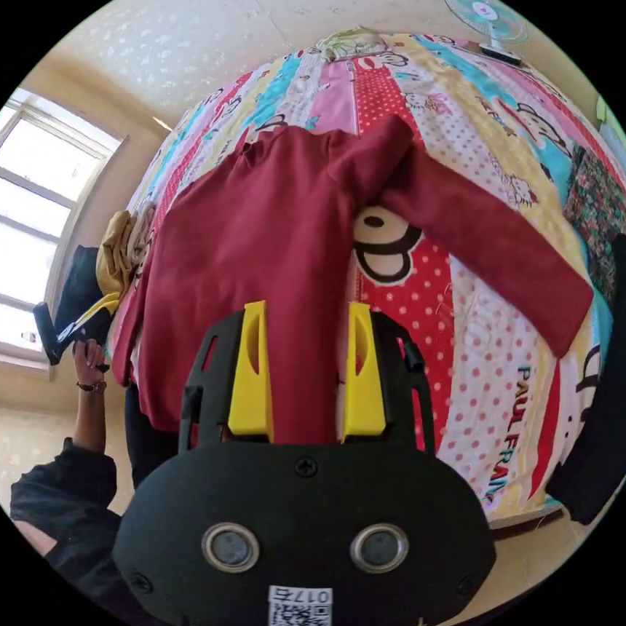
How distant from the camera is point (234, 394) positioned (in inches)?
2.72

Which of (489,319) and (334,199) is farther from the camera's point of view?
(334,199)

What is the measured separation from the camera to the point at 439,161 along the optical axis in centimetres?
20.4

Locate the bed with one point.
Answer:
(465, 142)

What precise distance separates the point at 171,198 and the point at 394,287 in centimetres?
67.2

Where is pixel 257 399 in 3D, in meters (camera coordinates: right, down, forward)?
(-0.020, 0.031, 0.068)

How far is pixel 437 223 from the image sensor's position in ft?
0.62

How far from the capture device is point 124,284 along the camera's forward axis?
47.7cm

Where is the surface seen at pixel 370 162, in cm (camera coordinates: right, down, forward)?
(7.0, -17.7, 19.8)

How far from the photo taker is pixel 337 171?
0.21 meters

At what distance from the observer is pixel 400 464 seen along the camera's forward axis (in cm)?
4.4

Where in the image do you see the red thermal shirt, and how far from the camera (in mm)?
(269, 244), 249 mm

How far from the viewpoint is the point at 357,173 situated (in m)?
0.21

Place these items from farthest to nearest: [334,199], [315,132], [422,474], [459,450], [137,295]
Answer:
1. [137,295]
2. [315,132]
3. [334,199]
4. [459,450]
5. [422,474]

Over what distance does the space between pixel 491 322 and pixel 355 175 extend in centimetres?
22.5

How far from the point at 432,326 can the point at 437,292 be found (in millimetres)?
36

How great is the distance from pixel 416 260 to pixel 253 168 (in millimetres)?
319

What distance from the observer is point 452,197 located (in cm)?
18.1

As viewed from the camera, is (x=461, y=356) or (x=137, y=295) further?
(x=137, y=295)
